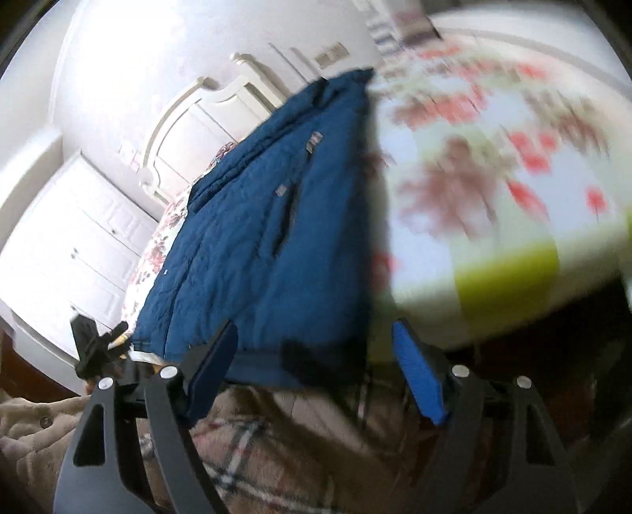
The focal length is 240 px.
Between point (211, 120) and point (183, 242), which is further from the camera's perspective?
point (211, 120)

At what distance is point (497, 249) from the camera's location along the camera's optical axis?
0.094 m

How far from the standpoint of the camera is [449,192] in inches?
5.13

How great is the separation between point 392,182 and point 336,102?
0.694ft

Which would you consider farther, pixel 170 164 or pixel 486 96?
pixel 170 164

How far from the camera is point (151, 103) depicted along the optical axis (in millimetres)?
1103

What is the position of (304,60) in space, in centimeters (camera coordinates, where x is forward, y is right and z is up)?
(95.4, -6.9, 103.4)

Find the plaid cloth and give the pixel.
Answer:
(245, 443)

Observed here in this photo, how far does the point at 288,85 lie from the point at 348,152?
4.080 feet

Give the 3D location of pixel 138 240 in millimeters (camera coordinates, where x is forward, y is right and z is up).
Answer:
(2058, -1894, 194)

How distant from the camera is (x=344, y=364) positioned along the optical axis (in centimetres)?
11.3

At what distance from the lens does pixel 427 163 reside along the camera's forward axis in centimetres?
15.6

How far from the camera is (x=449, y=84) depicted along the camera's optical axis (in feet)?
0.653

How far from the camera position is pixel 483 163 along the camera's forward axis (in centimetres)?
12.2

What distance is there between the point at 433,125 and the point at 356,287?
16.8 centimetres

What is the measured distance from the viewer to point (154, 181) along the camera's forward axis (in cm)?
160.9

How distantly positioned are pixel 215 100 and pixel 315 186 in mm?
1406

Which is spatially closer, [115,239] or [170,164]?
[170,164]
